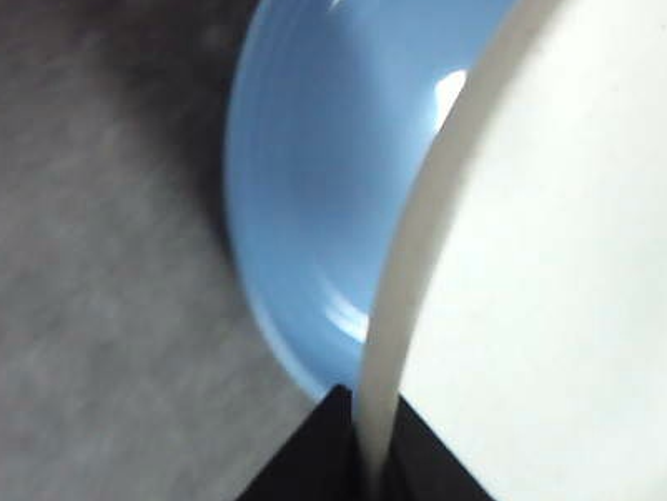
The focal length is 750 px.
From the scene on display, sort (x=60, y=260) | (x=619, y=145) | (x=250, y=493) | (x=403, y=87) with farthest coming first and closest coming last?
(x=403, y=87)
(x=60, y=260)
(x=619, y=145)
(x=250, y=493)

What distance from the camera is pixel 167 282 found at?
0.227 metres

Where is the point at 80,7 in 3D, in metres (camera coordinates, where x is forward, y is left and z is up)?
(0.197, 0.065, 0.063)

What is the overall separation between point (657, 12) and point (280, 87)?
122 mm

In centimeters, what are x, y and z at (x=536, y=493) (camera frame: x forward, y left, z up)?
(16.0, -4.3, -5.1)

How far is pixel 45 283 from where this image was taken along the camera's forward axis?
20.9cm

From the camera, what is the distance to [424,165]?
3.35 inches

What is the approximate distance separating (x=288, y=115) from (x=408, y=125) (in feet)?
0.152

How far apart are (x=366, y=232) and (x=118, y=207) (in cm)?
8.0

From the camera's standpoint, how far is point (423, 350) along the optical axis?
12.0 centimetres

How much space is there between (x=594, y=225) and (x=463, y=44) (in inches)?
5.26

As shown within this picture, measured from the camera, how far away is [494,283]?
126 mm

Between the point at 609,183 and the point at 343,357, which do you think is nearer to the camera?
the point at 609,183

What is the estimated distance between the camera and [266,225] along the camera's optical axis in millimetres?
226

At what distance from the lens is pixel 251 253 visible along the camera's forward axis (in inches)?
8.68

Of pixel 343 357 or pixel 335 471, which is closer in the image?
pixel 335 471

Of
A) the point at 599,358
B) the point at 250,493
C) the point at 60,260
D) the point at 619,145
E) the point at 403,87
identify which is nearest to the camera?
the point at 250,493

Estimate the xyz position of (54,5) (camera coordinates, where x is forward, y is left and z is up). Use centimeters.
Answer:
(19.4, 7.1, 6.2)

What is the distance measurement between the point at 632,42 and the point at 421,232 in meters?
0.057

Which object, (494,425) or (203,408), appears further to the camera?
(203,408)

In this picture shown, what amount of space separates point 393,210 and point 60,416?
12.0cm

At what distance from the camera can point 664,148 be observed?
0.136 meters

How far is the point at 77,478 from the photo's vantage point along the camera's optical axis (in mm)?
228
